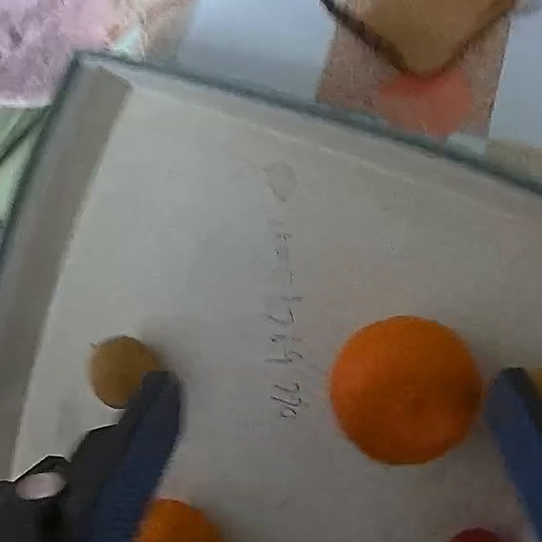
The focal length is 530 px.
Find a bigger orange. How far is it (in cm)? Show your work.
Pixel: (402, 383)
Edge pixels: (338, 422), (472, 358)
Apparent span = √((472 − 338)² + (422 − 358)²) = 148 px
Physical span ≈ 3.7 cm
Depth = focal length × physical span / apparent span = 530 × 3.7 / 148 = 13.2 cm
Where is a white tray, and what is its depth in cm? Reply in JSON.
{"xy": [239, 231], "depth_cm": 17.5}
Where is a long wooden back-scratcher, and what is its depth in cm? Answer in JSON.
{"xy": [422, 24], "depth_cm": 16.6}
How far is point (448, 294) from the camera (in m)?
0.150
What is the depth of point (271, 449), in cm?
16.1
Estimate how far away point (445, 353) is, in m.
0.125
